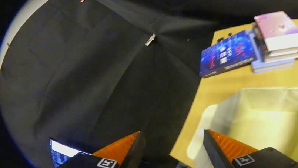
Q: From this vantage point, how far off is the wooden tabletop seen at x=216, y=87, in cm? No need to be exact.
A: 46 centimetres
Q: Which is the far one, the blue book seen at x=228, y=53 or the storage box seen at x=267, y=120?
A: The blue book
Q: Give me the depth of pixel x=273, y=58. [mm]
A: 222 millimetres
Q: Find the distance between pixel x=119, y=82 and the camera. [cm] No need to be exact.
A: 76 centimetres
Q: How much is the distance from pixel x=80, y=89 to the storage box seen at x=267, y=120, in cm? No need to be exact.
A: 88 centimetres
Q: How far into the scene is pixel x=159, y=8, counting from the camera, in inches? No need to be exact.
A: 25 inches
